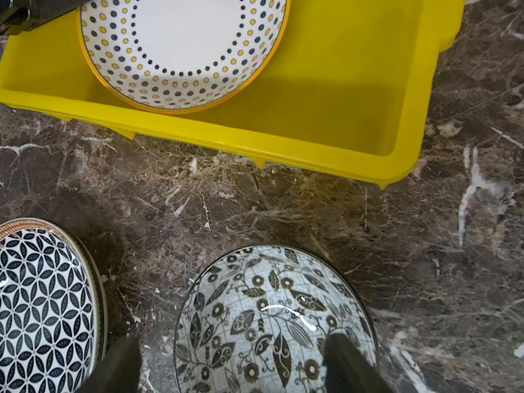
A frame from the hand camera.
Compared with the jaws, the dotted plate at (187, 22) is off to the left.
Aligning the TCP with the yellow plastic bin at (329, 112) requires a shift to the right.
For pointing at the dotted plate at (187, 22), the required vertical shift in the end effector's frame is up.
